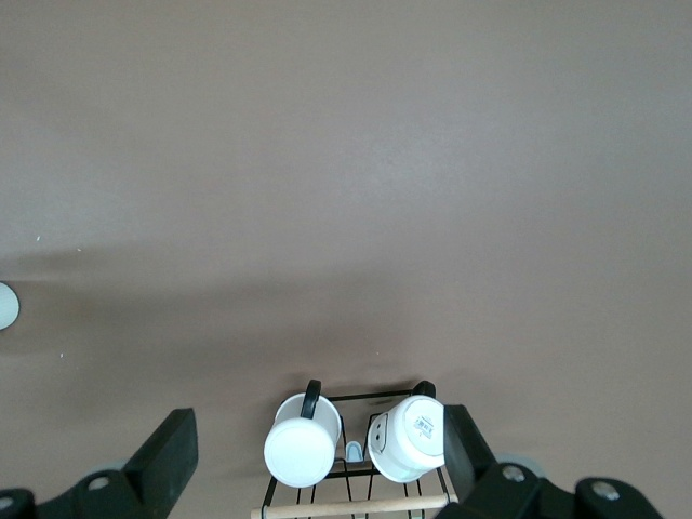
**Question:** lateral/vertical alignment correction for the cup at (304, 435)
**Answer:** Adjust 40 millimetres to the left and 189 millimetres down.

**Question:** depth of the cup at (304, 435)
**Answer:** Somewhere near 505 millimetres.

